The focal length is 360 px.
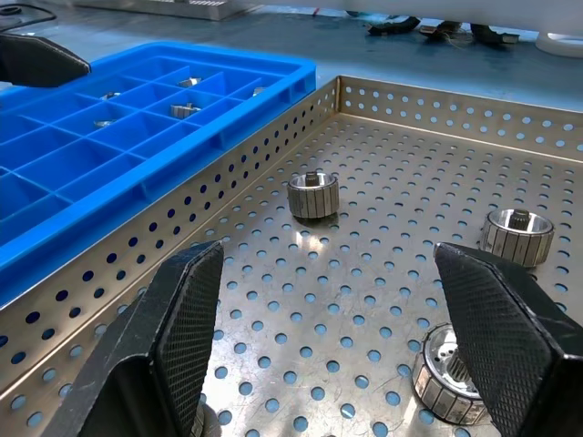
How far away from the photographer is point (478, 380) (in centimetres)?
8.0

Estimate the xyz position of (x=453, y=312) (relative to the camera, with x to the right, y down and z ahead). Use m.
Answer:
(0.044, 0.025, 0.095)

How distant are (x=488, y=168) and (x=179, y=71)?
33.4 cm

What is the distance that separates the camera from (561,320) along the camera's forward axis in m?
0.063

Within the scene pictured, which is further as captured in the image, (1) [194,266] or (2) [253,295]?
(2) [253,295]

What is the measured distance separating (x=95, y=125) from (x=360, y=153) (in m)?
0.248

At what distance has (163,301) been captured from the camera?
6.9 centimetres

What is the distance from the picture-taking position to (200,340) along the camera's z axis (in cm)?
8.1

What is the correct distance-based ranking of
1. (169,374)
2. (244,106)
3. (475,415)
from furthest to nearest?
(244,106)
(475,415)
(169,374)

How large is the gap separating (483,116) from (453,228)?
140 mm

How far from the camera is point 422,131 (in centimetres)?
35.1

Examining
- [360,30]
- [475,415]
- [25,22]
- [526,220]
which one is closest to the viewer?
[475,415]

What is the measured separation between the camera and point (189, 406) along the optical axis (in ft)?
0.233

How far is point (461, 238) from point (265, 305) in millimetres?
136

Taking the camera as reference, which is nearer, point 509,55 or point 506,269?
point 506,269

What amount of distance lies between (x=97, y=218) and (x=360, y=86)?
28.4cm

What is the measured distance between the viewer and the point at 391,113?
0.365 meters

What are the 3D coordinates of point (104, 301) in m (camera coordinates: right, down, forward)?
(-0.103, 0.046, 0.201)

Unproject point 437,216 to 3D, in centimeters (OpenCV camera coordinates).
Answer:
(10.6, -0.3, 25.4)

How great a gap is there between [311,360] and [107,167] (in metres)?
0.190

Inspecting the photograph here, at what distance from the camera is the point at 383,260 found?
22.2cm

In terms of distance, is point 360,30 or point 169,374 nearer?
point 169,374

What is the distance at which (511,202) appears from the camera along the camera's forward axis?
0.850 feet
